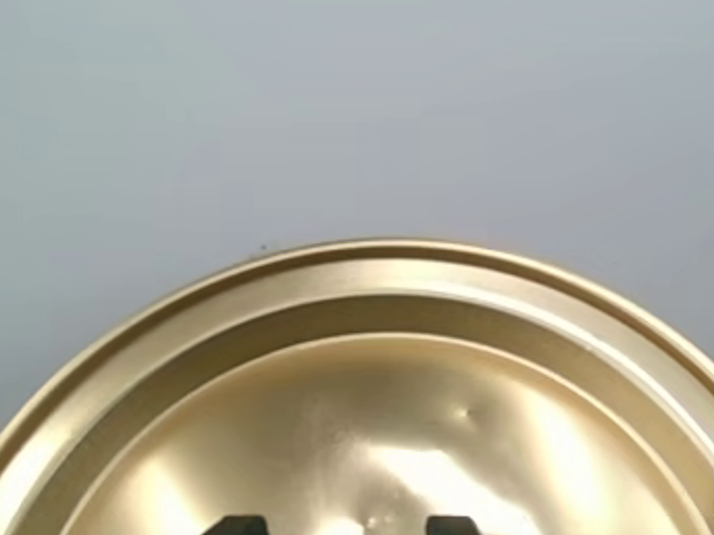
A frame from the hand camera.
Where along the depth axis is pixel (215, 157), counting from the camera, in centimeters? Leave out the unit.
36.9
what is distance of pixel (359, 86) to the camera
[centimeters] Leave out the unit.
38.4
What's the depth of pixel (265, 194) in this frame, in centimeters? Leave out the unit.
37.7
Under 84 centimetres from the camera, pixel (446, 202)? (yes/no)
yes
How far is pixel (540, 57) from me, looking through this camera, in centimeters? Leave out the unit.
40.8
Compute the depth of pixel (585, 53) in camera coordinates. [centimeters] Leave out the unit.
41.6
